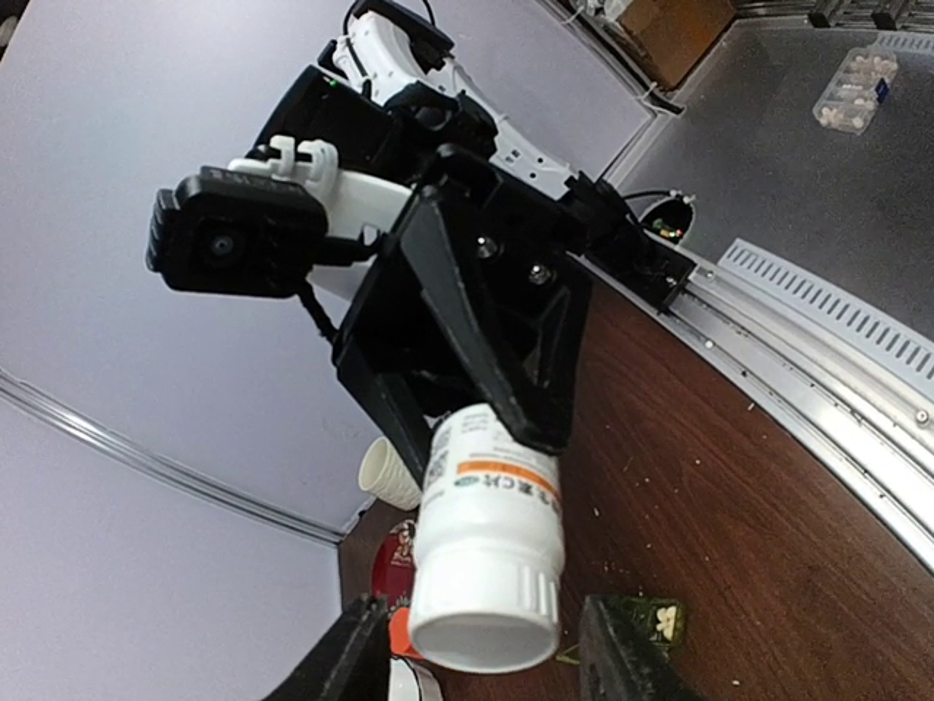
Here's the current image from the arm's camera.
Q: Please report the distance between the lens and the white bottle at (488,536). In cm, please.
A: 8.8 centimeters
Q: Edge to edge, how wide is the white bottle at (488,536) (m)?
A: 0.030 meters
